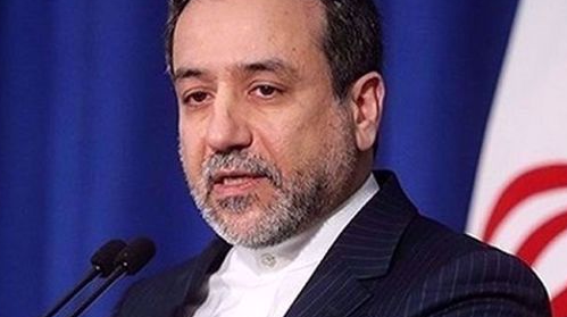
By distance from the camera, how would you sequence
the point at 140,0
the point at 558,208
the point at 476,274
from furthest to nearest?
1. the point at 140,0
2. the point at 558,208
3. the point at 476,274

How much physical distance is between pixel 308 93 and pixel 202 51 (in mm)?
166

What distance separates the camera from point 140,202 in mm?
7530

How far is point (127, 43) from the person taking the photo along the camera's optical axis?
24.9ft

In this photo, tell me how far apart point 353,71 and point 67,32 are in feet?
6.90

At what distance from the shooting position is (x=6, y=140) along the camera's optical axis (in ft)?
25.6

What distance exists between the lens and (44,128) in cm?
776

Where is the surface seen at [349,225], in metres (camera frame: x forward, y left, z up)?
(5.44, -0.09, -0.09)

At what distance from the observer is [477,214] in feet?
21.6

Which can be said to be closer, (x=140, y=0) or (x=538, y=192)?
(x=538, y=192)

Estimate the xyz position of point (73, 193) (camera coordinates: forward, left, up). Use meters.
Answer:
(7.62, 0.42, -0.07)

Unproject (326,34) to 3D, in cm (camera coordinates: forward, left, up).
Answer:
(565, -6, 18)

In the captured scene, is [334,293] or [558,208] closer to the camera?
[334,293]

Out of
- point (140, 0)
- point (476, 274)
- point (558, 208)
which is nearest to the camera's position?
point (476, 274)

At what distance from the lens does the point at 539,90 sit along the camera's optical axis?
6539 millimetres

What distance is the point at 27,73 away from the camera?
7829 mm

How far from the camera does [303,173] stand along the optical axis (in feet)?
18.3

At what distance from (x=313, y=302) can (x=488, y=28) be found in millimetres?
1971

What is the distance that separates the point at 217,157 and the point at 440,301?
645 millimetres

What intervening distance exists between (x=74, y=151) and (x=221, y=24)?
6.76 feet

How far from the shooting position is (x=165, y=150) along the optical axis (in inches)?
298

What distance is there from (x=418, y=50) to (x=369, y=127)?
1.38 m
